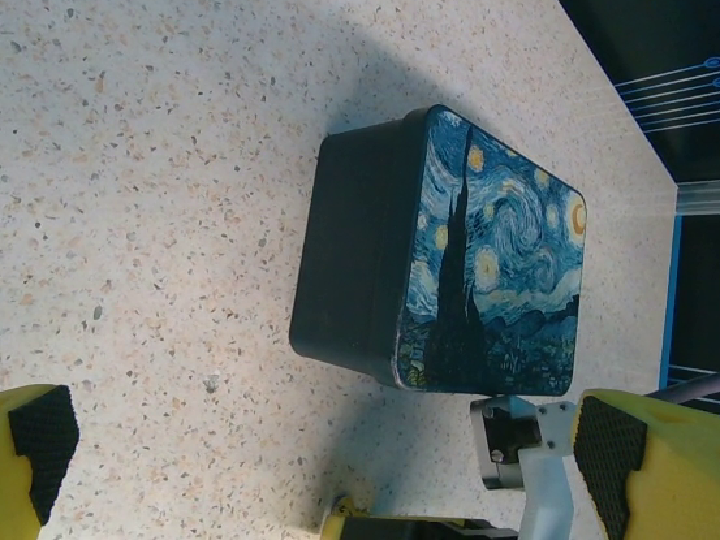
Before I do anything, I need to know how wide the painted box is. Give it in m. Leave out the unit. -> 0.127
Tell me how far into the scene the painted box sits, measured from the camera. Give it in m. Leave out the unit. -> 0.230
